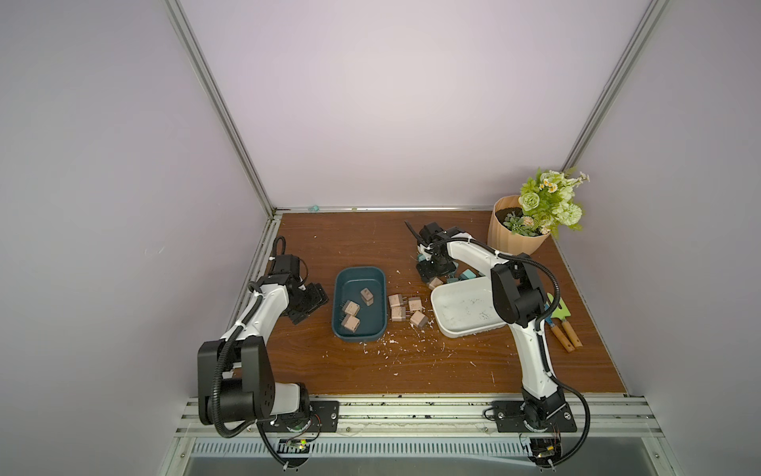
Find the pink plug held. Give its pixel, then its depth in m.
(350, 307), 0.916 m
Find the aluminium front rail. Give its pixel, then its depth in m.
(612, 417), 0.757 m
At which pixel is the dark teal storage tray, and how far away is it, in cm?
(350, 282), 99.5 cm
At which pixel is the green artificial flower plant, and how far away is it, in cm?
(545, 201), 87.1 cm
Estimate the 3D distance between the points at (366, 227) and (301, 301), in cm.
49.5
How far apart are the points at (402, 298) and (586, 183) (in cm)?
66.2
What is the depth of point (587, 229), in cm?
92.1
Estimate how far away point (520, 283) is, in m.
0.651
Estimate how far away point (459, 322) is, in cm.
91.2
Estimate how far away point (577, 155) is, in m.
1.025
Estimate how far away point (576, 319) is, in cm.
93.7
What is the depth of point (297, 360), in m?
0.846
